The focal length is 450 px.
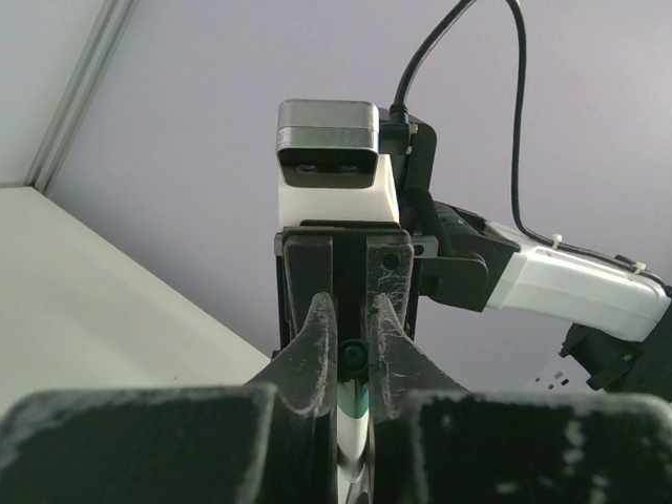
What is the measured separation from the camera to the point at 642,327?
1.252 ft

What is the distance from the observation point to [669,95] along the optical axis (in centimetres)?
63.9

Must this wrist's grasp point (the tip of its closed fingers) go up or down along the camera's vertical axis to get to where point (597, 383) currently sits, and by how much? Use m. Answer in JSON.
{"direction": "down", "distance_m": 0.110}

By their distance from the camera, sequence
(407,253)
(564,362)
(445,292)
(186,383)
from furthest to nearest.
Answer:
(564,362)
(186,383)
(445,292)
(407,253)

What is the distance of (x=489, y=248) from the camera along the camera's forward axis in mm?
317

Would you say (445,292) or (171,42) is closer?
(445,292)

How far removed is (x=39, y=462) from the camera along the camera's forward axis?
0.032m

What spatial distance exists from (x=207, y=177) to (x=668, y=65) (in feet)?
2.431

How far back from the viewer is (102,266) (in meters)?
0.724

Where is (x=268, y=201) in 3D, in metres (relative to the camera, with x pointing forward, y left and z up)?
(0.776, 0.114, 0.087)

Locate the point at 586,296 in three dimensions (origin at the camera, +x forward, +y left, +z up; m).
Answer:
(0.360, -0.207, -0.037)

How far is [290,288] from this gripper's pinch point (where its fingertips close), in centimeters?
6.2

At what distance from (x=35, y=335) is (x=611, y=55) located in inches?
33.80

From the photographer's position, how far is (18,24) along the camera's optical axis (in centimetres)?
63.7

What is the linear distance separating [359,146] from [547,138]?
1.987 feet

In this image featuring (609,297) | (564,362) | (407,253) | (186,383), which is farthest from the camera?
(564,362)

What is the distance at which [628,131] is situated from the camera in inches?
25.90

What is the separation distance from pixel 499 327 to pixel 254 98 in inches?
21.87

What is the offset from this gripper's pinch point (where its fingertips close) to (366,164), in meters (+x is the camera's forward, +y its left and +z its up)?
(0.044, -0.006, 0.056)

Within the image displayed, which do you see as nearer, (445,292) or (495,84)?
(445,292)

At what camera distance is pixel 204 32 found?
0.743 metres

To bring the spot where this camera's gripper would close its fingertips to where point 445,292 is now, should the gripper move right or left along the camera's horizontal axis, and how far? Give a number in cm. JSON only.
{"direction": "right", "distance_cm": 6.8}

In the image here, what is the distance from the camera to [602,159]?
67.2 centimetres

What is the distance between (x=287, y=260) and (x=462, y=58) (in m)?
0.606

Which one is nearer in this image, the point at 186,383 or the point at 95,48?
the point at 186,383

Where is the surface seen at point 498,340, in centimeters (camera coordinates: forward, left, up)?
(74.4, -27.4, -15.0)

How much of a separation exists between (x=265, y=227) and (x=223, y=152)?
144 mm
